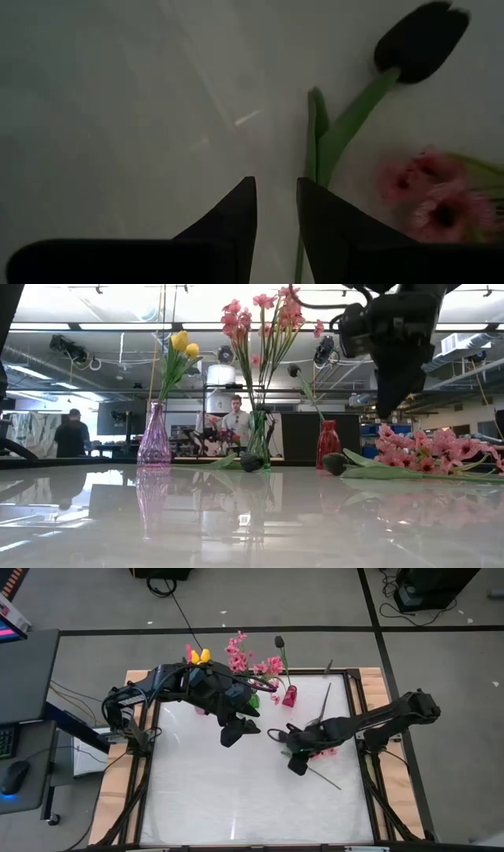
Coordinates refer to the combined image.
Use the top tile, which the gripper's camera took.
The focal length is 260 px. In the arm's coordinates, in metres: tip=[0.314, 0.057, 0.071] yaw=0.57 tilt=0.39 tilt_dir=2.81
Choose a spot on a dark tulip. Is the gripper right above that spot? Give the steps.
Dark tulip: at (422, 40)
Going straight down, the gripper lands at: (293, 164)
Offset right in the image ≈ 0.071 m
Offset up in the image ≈ 0.073 m
Image right, in the arm's axes = (cos(yaw), sin(yaw)) = (cos(0.57), sin(0.57)) = (0.842, 0.540)
Image up, in the arm's axes = (-sin(yaw), cos(yaw)) = (-0.540, 0.842)
Move = offset right · image right + offset up · image up = 0.071 · (0.842, 0.540) + 0.073 · (-0.540, 0.842) = (0.020, 0.100) m
Target = tip + move = (0.314, 0.057) + (0.020, 0.100) = (0.334, 0.157) m
Length of the move = √(0.020² + 0.100²) = 0.102 m
Lined up (within 0.02 m)? 0.102 ≥ 0.02, so no
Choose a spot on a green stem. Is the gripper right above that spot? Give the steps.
Green stem: at (346, 130)
Going straight down, the gripper lands at: (293, 164)
Offset right in the image ≈ 0.034 m
Offset up in the image ≈ 0.025 m
Image right, in the arm's axes = (cos(yaw), sin(yaw)) = (cos(0.57), sin(0.57)) = (0.842, 0.540)
Image up, in the arm's axes = (-sin(yaw), cos(yaw)) = (-0.540, 0.842)
Move = offset right · image right + offset up · image up = 0.034 · (0.842, 0.540) + 0.025 · (-0.540, 0.842) = (0.015, 0.039) m
Target = tip + move = (0.314, 0.057) + (0.015, 0.039) = (0.329, 0.096) m
Length of the move = √(0.015² + 0.039²) = 0.042 m
Lined up (within 0.02 m)? 0.042 ≥ 0.02, so no
